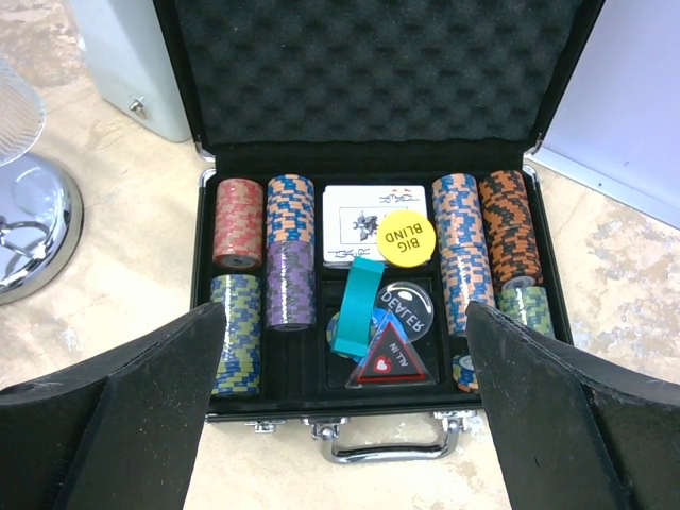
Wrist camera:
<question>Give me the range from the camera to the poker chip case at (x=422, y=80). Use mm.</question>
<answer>It's 329 mm away.</answer>
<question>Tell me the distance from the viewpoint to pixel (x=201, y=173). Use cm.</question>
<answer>Maybe 39.8 cm.</answer>
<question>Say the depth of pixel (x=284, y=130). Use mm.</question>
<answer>Pixel (x=284, y=130) sits about 355 mm away.</answer>
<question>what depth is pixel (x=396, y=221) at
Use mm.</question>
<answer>It's about 355 mm away.</answer>
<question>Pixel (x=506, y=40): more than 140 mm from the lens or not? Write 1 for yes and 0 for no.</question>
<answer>1</answer>
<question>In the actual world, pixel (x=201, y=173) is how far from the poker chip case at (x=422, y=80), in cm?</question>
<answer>Straight line: 21.9 cm.</answer>
